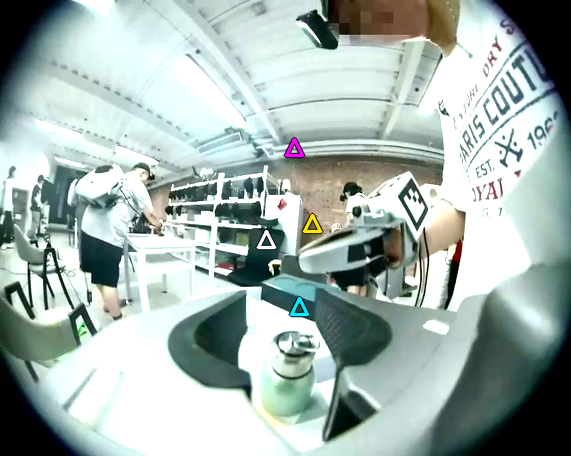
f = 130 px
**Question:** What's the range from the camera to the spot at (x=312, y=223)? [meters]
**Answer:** 2.46 meters

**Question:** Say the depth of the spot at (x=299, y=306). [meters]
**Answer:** 0.37 meters

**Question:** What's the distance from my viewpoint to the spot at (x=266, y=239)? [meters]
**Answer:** 1.87 meters

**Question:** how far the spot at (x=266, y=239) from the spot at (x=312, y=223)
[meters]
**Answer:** 1.01 meters

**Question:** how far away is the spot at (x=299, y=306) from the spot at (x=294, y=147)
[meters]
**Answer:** 2.51 meters

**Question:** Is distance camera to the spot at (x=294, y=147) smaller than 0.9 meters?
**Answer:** nope

